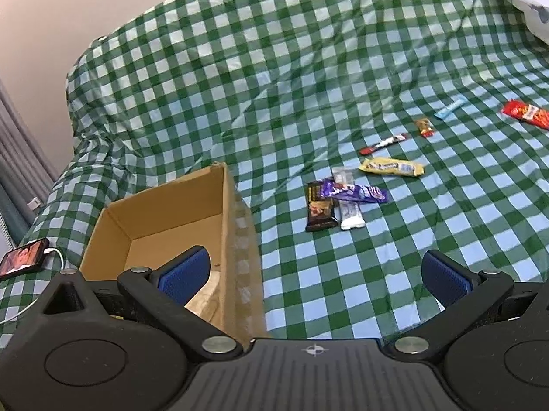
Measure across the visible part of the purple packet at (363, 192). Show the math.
Physical span ≈ 11.7 cm
Edges: (321, 187), (389, 196)
Apparent span = √((389 - 321)² + (196 - 187)²) = 69 px
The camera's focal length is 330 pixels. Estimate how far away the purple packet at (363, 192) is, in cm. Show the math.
Distance from the camera = focal length × physical span / apparent span = 330 × 11.7 / 69 = 56.0 cm
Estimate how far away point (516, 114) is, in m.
0.601
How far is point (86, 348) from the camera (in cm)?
4.6
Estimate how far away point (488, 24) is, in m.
0.754
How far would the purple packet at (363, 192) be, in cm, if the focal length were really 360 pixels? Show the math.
Distance from the camera = focal length × physical span / apparent span = 360 × 11.7 / 69 = 61.0 cm
